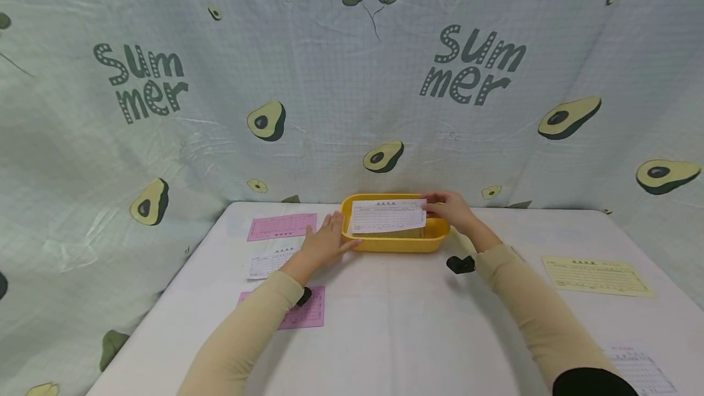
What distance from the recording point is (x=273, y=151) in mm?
619

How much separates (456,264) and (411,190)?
262mm

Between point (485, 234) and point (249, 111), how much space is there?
0.529 meters

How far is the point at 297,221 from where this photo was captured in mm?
673

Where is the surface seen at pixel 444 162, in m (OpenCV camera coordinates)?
(0.207, -0.092, 0.612)

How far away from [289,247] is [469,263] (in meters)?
0.383

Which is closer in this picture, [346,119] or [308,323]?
[308,323]

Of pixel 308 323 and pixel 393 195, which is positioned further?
pixel 393 195

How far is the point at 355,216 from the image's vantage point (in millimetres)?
595

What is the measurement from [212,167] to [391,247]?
47.5cm

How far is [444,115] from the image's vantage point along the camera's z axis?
53.4cm

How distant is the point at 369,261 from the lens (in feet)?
1.877

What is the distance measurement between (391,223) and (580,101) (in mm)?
442

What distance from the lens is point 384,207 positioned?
58.6 centimetres

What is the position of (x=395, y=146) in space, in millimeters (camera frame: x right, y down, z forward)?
(90, -129, 592)

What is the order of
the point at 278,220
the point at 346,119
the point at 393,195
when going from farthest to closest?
the point at 278,220, the point at 393,195, the point at 346,119

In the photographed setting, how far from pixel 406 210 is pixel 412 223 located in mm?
33

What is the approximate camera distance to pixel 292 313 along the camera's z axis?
0.481 m

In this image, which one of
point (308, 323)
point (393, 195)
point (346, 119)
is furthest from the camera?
point (393, 195)

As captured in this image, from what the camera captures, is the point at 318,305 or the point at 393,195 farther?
the point at 393,195

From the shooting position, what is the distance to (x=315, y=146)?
598 mm

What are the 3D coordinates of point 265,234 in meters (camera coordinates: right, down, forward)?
(-0.217, 0.096, 0.639)

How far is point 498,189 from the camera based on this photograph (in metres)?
0.658
